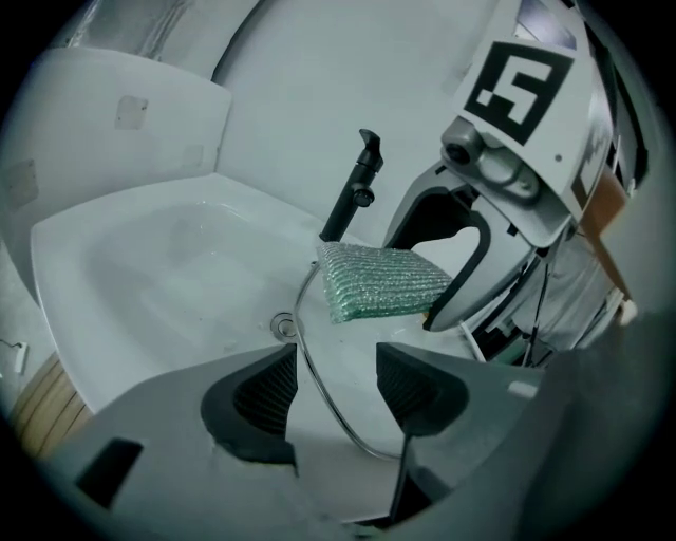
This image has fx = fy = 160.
In this photo, does the drain at [282, 327] lie less than 13 cm from the point the shot was taken from? (Y/N) N.
Of the point at [345, 403] and the point at [213, 255], which sits deeper in the scene? point at [213, 255]
What distance separates the point at [398, 324] from the camera in centimetres? No need to be exact. Just the number. 31
Which is nearer to us in this shot, the point at [410, 138] or the point at [273, 157]? point at [410, 138]
